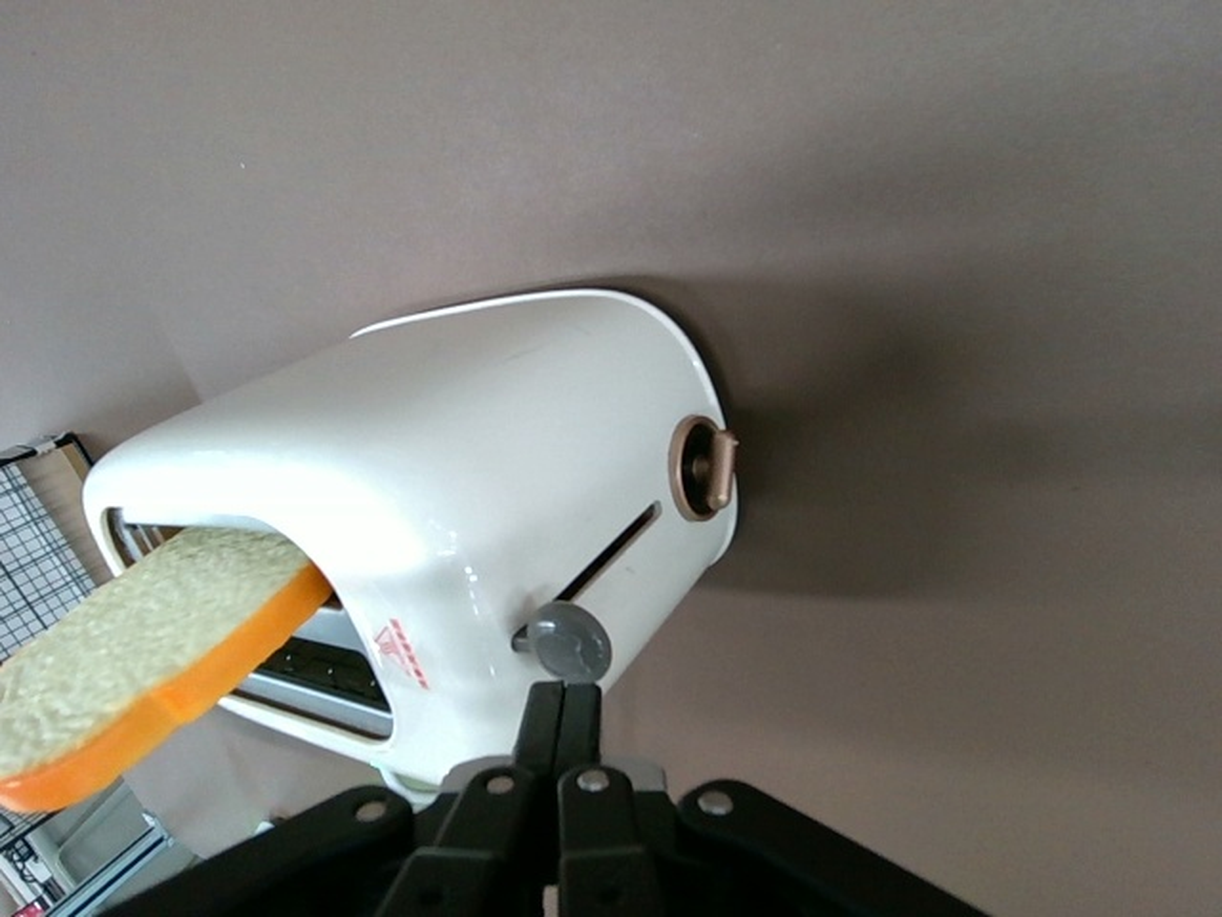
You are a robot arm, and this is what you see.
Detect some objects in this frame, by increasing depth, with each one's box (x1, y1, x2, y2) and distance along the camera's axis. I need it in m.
white toaster: [84, 290, 737, 785], 0.198 m
bread slice: [0, 527, 330, 812], 0.221 m

